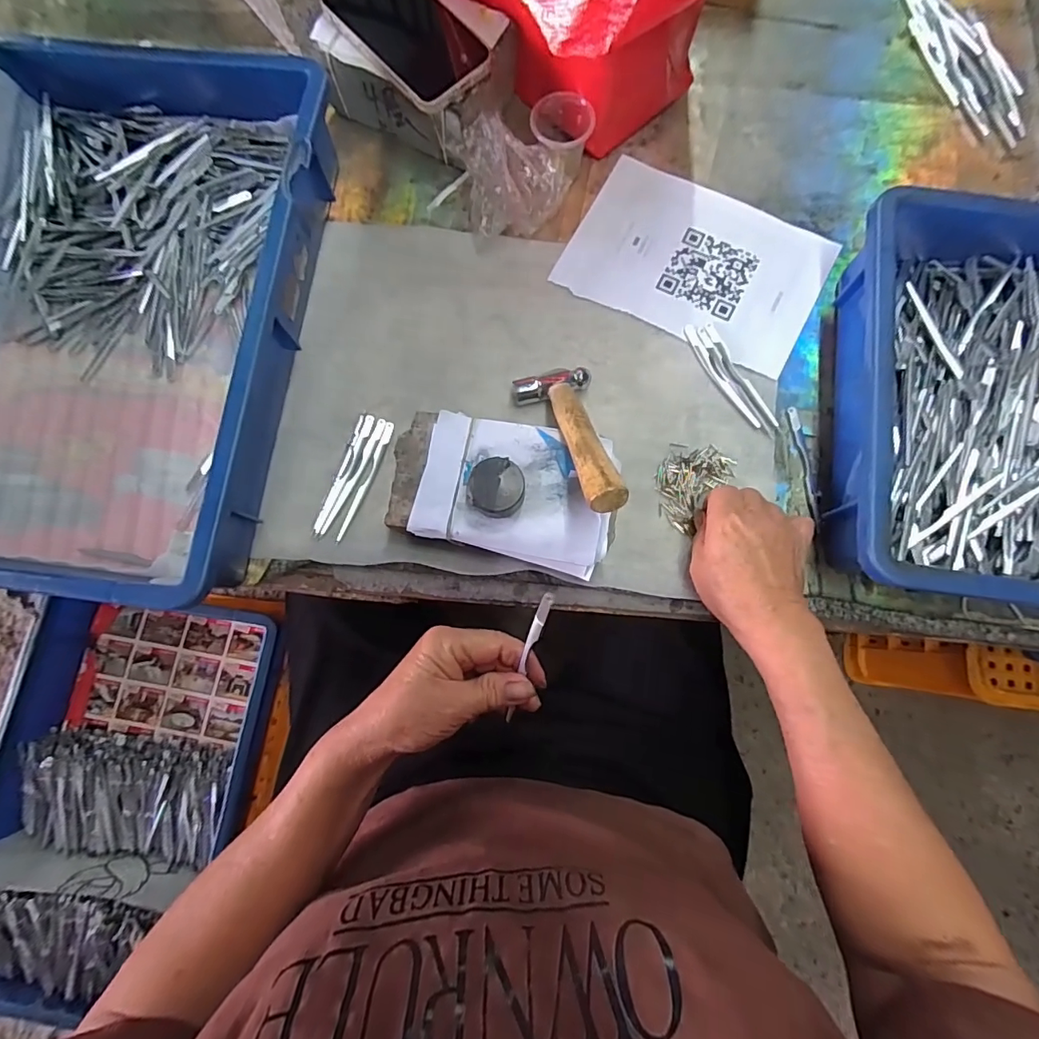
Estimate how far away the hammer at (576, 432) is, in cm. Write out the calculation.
Edges: (552, 370), (600, 513)
Physical size across the view ≈ 10.7 cm
Apparent size = √((600 - 552)² + (513 - 370)²) = 151 px
Focal length ≈ 500 px
Distance from the camera = focal length · physical size / apparent size = 500 · 10.7 / 151 = 35.4 cm
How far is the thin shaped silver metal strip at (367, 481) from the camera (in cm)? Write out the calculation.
Edges: (384, 419), (338, 543)
Physical size across the view ≈ 10.7 cm
Apparent size = √((384 - 338)² + (543 - 419)²) = 132 px
Distance from the camera = focal length · physical size / apparent size = 500 · 10.7 / 132 = 40.5 cm
